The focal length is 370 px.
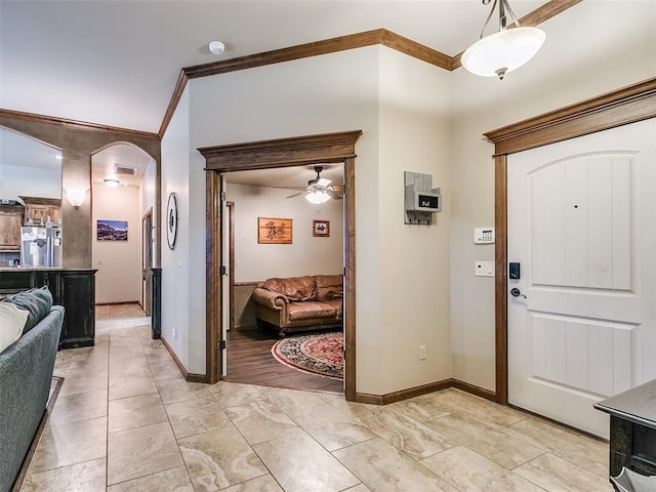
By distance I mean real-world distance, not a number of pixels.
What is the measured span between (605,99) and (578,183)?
54cm

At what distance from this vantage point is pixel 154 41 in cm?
314

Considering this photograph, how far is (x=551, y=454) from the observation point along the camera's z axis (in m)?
2.21

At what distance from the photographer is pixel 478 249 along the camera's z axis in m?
3.13

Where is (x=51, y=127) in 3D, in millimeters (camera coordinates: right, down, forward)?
(-3658, -1568, 4840)

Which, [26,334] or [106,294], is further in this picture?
[106,294]

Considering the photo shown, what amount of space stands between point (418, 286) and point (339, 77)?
1896 millimetres

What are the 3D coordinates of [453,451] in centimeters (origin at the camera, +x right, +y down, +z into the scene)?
(77, 126, 224)

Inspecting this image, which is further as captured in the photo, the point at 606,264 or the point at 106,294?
the point at 106,294

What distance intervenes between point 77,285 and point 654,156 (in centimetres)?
584

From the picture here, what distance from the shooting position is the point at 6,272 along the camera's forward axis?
14.2 ft

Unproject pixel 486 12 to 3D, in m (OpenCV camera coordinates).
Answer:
(1.17, -1.72, 2.70)

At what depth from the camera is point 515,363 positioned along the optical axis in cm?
288

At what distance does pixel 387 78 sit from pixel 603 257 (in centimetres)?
204

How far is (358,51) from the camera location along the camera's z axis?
119 inches

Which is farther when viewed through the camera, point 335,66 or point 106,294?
point 106,294

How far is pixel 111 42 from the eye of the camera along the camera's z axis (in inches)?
125

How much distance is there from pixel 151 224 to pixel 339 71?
17.8ft

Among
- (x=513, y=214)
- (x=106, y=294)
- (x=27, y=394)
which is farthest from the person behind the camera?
(x=106, y=294)

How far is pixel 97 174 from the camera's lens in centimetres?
774

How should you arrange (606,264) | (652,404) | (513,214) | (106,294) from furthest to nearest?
(106,294) → (513,214) → (606,264) → (652,404)

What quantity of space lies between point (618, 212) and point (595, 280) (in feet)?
1.50

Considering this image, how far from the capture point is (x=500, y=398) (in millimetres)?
2949
